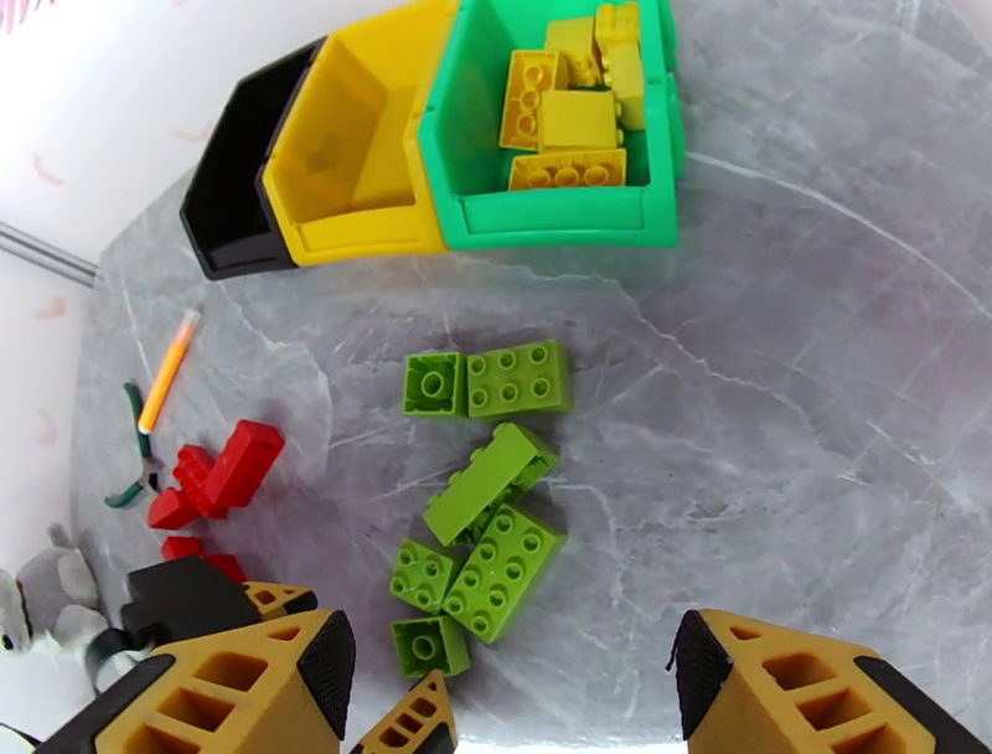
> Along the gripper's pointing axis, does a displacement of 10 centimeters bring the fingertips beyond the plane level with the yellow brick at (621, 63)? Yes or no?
no
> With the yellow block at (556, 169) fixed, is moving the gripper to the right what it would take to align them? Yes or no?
yes
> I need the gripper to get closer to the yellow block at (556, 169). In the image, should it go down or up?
up
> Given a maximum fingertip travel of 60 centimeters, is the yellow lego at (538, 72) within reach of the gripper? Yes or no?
yes
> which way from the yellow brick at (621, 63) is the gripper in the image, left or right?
left
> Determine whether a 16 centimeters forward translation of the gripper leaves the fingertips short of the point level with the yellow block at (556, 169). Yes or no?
yes
